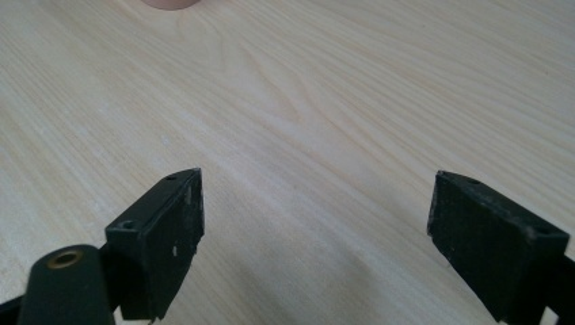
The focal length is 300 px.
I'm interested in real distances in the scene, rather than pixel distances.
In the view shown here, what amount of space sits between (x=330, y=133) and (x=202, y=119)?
6.8cm

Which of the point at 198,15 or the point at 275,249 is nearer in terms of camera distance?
the point at 275,249

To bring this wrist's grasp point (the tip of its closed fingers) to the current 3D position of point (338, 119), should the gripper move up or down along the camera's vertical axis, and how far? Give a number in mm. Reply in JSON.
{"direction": "up", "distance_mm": 30}

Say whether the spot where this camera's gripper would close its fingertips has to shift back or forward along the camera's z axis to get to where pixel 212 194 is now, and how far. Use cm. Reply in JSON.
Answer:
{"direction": "forward", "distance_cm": 2.0}

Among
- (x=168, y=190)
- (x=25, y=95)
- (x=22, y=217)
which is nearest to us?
(x=168, y=190)

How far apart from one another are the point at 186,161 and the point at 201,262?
4.8cm

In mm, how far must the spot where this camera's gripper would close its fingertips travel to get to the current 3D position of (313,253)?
34

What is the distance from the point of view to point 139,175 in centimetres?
13.4

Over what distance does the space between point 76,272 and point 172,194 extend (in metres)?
0.027

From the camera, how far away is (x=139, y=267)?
0.062 m

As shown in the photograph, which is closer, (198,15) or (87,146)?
(87,146)

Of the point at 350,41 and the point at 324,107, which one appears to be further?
the point at 350,41

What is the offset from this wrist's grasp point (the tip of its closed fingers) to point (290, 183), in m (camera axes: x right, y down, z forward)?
(-0.007, 0.004, 0.028)

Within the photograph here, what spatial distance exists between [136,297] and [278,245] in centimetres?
6.6

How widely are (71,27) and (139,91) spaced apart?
0.071m

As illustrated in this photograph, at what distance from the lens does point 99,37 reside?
17.8 cm

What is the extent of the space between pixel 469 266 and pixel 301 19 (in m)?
0.188

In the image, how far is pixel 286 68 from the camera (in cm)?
18.1

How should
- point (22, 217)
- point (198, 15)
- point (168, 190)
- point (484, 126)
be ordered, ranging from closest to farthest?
point (168, 190) < point (22, 217) < point (484, 126) < point (198, 15)

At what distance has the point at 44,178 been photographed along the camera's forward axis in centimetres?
12.8

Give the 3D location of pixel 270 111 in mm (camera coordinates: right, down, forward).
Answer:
(-9, -28, 161)

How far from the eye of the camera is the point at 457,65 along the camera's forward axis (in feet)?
0.658

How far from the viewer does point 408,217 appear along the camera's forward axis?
0.450 ft

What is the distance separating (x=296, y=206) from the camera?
0.134m

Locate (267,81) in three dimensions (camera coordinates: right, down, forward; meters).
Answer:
(-0.011, -0.047, 0.173)

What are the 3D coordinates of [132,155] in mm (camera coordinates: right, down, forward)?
(-73, -3, 139)

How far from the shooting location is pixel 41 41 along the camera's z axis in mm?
171
